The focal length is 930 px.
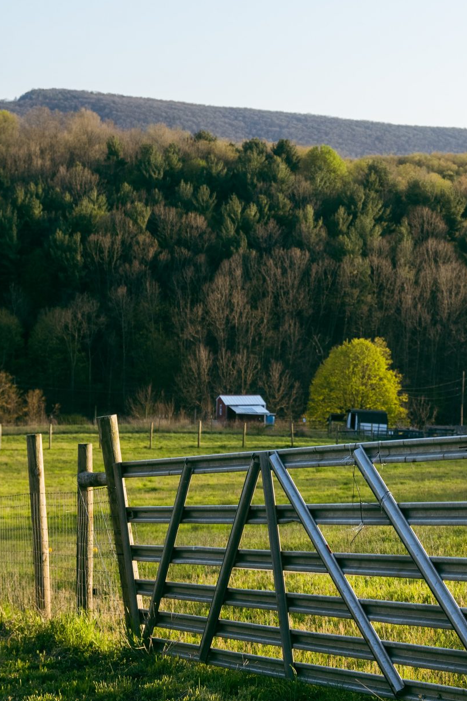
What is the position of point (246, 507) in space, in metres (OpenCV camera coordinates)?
(0.10, 1.17, 7.08)

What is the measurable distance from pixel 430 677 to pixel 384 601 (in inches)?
38.2

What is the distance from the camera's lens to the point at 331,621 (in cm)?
827

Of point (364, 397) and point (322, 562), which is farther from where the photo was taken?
point (364, 397)

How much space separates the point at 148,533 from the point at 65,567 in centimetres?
679

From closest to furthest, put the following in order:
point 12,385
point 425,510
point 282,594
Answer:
point 425,510 → point 282,594 → point 12,385

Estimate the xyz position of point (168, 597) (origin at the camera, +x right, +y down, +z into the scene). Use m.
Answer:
(-0.54, 2.07, 8.03)

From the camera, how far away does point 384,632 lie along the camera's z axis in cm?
733

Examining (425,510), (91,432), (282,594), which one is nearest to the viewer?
(425,510)

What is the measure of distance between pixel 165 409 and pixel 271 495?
64.6 metres

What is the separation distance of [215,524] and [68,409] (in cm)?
7365

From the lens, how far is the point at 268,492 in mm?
6961

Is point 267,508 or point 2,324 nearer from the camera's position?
point 267,508

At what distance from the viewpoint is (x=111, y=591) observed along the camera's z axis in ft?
33.5

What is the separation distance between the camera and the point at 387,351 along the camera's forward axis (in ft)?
259

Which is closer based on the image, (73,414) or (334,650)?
(334,650)

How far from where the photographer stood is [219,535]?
18.2 metres

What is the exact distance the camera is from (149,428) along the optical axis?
5265cm

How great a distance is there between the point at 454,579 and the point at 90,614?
486cm

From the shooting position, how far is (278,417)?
7784cm

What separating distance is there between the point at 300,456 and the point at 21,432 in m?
43.9

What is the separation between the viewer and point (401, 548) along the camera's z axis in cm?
1265

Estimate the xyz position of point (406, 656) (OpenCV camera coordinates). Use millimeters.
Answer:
(1078, 1901, 5874)
